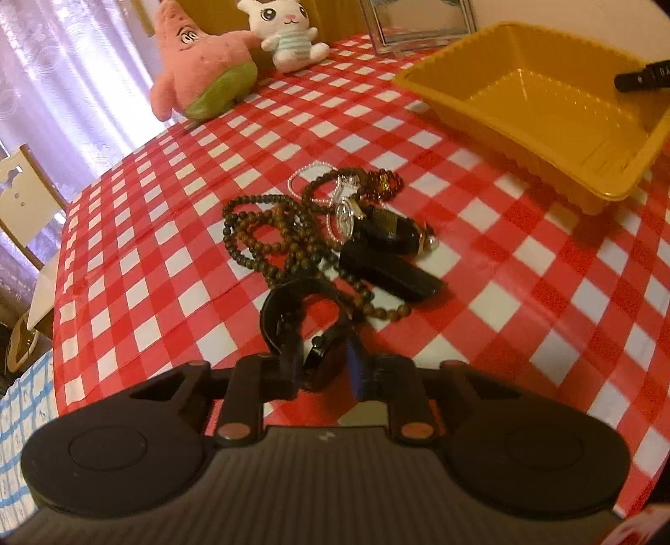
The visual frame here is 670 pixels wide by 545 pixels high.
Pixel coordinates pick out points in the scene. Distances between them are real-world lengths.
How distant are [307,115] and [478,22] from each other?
1.418ft

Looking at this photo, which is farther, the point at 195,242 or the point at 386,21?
the point at 386,21

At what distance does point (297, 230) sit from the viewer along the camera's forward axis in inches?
9.69

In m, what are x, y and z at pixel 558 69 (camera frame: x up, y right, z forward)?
(0.232, 0.274, 0.235)

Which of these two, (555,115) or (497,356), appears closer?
(497,356)

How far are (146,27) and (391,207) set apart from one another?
88.8cm

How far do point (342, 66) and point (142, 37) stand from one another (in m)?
0.991

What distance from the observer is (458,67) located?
280 millimetres

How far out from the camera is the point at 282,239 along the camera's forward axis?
0.838 ft

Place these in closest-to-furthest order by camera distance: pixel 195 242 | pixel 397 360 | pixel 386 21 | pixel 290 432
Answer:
1. pixel 290 432
2. pixel 397 360
3. pixel 195 242
4. pixel 386 21

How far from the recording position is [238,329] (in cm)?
21.3

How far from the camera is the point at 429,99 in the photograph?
9.84 inches

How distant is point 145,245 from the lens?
300 millimetres

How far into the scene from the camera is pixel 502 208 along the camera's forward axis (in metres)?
0.217

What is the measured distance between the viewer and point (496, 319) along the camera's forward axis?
17.3 cm

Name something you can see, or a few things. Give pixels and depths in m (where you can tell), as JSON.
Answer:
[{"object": "black watch", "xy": [300, 302], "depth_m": 0.206}, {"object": "black case", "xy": [389, 273], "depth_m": 0.188}, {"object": "amber bracelet", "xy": [383, 182]}, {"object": "gold-cased watch", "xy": [389, 231], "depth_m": 0.205}, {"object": "chair", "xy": [25, 196]}, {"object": "pearl bracelet", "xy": [307, 174]}]

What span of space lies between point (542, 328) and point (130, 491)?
0.210 metres

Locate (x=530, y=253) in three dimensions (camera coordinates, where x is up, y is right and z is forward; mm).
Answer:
(9, 146, 189)
